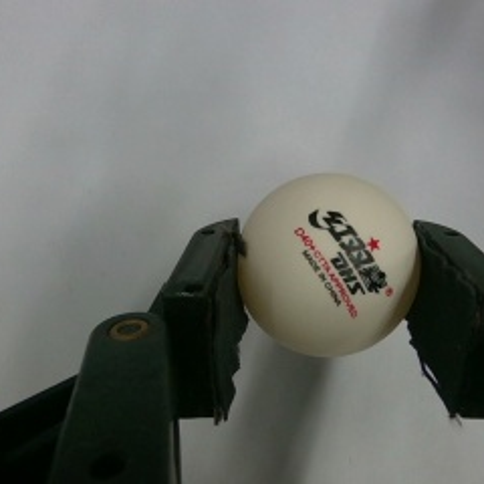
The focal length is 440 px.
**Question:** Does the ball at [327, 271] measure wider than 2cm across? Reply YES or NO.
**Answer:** YES

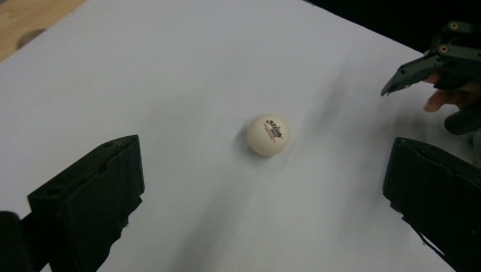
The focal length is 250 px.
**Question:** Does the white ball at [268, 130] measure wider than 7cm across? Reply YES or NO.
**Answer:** NO

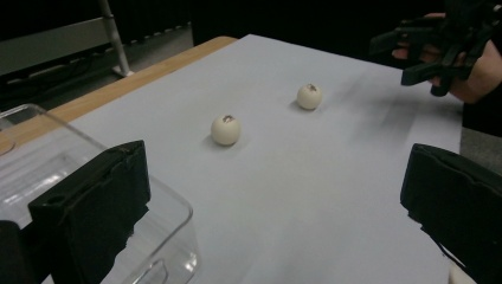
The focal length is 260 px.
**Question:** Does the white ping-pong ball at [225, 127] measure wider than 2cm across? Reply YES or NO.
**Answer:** YES

